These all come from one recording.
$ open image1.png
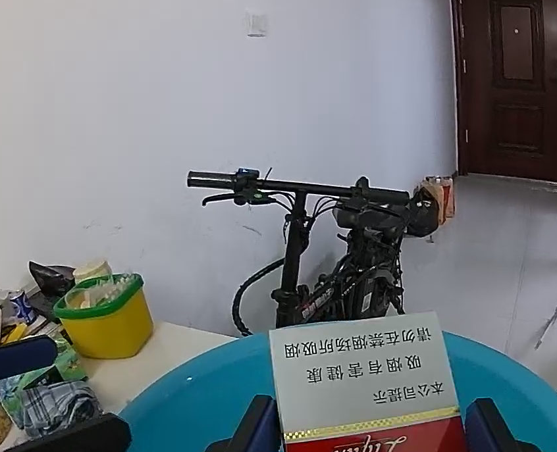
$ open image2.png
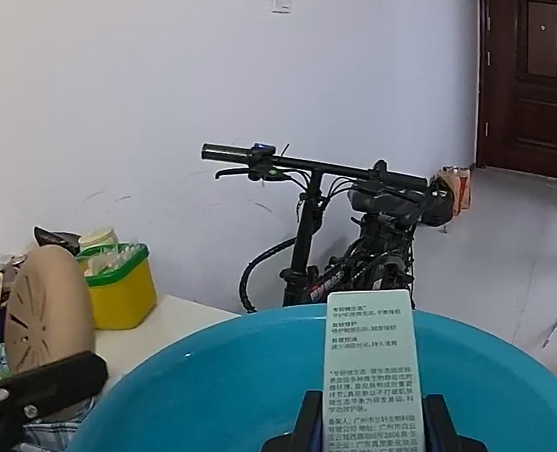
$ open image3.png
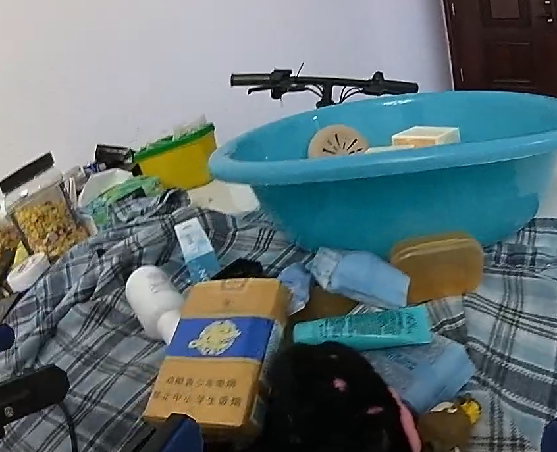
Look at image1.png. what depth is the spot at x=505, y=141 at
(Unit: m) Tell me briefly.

Close to 3.39 metres.

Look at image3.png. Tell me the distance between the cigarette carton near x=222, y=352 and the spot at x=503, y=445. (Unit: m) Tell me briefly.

Around 0.14 metres.

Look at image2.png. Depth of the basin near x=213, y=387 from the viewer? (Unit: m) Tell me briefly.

About 0.32 metres.

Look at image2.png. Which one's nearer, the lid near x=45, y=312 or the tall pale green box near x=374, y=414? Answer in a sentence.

The tall pale green box is the nearer one.

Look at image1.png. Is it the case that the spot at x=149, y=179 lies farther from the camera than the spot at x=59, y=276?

Yes

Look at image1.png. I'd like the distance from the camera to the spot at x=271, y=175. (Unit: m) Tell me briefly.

1.42 metres, roughly.

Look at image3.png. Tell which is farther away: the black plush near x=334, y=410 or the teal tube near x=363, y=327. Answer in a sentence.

The teal tube is farther.

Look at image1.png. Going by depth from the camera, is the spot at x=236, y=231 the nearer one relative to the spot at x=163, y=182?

No

